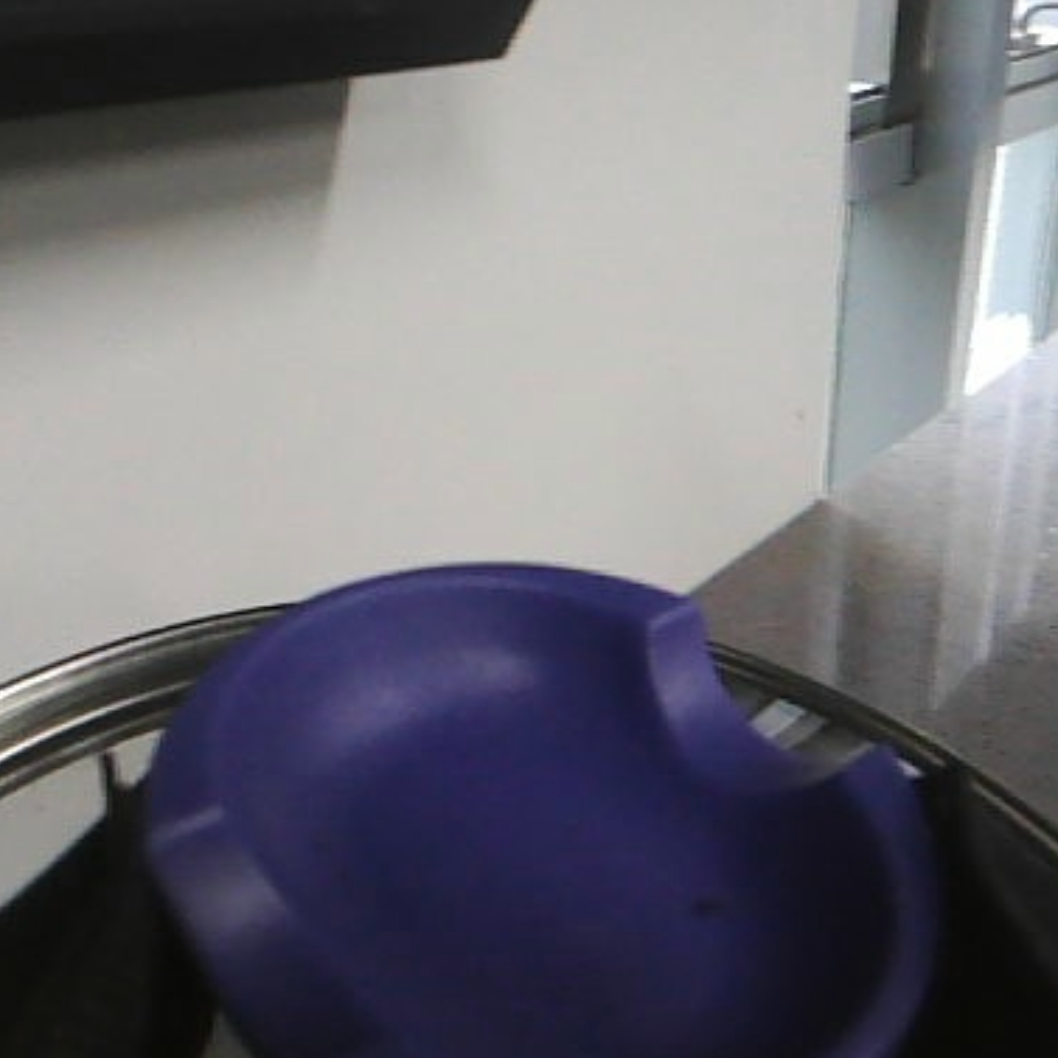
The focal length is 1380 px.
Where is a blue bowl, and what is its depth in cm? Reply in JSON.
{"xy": [495, 876], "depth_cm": 10.1}
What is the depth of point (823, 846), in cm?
9.8
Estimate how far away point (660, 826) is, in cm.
10.4
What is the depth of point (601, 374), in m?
0.612
